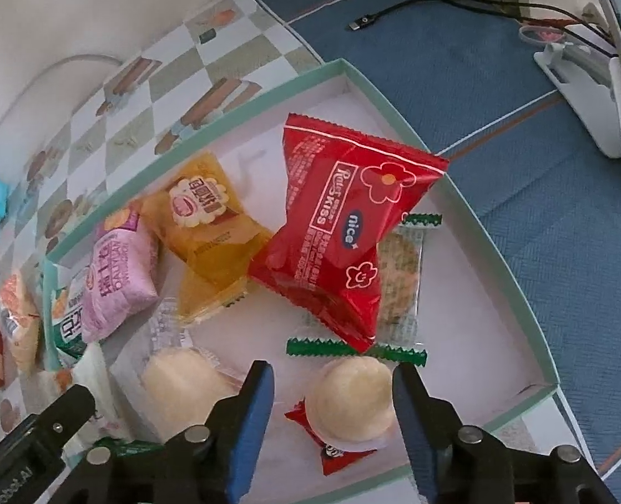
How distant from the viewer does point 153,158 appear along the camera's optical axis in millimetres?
264

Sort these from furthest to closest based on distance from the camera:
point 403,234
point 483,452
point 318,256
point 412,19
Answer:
point 412,19
point 403,234
point 318,256
point 483,452

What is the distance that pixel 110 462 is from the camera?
6.2cm

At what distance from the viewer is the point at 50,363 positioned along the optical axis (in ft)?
0.64

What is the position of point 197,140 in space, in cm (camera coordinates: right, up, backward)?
(-7.9, 7.8, -22.0)

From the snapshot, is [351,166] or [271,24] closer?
[351,166]

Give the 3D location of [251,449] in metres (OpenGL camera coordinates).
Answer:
(-0.017, -0.053, -0.080)

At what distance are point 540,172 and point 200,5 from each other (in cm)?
44.7

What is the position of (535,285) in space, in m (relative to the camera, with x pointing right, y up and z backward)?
(0.119, -0.016, -0.152)

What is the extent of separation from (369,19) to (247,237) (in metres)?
0.24

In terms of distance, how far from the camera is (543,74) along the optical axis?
19.2cm

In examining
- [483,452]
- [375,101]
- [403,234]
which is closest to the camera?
[483,452]

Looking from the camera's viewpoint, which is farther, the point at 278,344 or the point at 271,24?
the point at 271,24

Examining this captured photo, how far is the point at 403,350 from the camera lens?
149mm

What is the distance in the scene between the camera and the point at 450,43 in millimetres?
223

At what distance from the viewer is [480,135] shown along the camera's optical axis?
0.622 feet

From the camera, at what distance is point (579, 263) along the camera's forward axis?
0.15m

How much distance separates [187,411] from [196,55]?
339 millimetres

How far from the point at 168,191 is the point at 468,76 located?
21.7 centimetres

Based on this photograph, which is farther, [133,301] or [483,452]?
[133,301]

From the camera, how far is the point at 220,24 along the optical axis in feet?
1.05

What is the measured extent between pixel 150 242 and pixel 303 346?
11.9 cm

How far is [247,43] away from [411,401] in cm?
33.3
